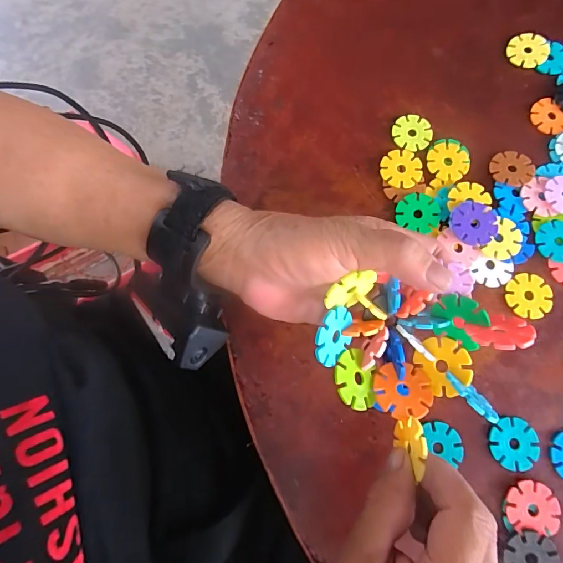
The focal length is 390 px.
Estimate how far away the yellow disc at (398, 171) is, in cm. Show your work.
Edges: (379, 169), (422, 169)
Actual span: about 3.3 cm
Apparent span = 422 - 379 = 43 px
Distance from the camera = focal length * actual span / apparent span = 390 * 3.3 / 43 = 29.9 cm
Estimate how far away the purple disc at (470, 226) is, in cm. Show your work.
Edges: (448, 224), (497, 224)
Actual span: about 3.6 cm
Apparent span = 497 - 448 = 49 px
Distance from the camera = focal length * actual span / apparent span = 390 * 3.6 / 49 = 28.7 cm
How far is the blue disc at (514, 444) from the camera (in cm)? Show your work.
Edges: (514, 417), (514, 472)
Actual span: about 3.6 cm
Apparent span = 472 - 417 = 55 px
Distance from the camera = focal length * actual span / apparent span = 390 * 3.6 / 55 = 25.5 cm
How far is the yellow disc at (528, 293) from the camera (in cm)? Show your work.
Edges: (504, 296), (553, 296)
Actual span: about 3.5 cm
Apparent span = 553 - 504 = 49 px
Distance from the camera = focal length * actual span / apparent span = 390 * 3.5 / 49 = 27.9 cm
